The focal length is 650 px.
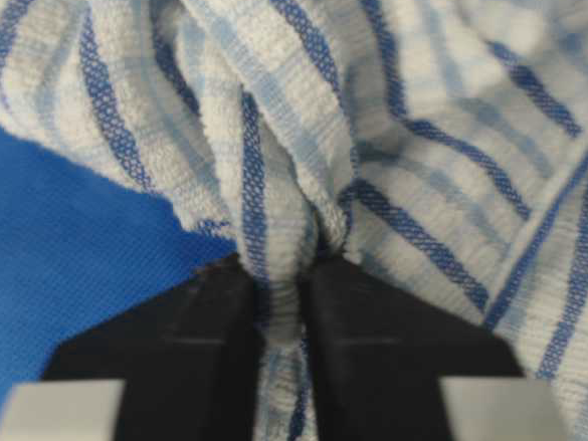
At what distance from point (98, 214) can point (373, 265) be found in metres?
0.068

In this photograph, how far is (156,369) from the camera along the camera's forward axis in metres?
0.081

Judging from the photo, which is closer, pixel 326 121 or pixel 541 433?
pixel 541 433

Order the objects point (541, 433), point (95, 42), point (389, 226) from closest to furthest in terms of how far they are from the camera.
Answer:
1. point (541, 433)
2. point (95, 42)
3. point (389, 226)

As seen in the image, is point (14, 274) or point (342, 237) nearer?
point (342, 237)

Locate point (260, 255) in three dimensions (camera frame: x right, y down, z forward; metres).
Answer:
(-0.006, 0.006, 0.115)

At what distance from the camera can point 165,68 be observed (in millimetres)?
114

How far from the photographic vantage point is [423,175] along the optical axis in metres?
0.138

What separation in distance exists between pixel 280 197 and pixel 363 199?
2.9cm

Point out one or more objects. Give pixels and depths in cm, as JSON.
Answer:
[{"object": "towel", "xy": [397, 105], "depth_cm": 13.8}]

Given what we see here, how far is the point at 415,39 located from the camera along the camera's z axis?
135 mm

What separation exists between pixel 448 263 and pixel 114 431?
8.4cm

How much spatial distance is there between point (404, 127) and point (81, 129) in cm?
6.6

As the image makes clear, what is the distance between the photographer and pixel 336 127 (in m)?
0.115

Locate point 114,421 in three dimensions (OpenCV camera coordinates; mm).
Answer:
(-21, 24, 76)

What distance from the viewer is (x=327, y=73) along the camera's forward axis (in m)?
0.110

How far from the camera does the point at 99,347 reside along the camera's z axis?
8.6 cm

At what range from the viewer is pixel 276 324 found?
0.411 ft
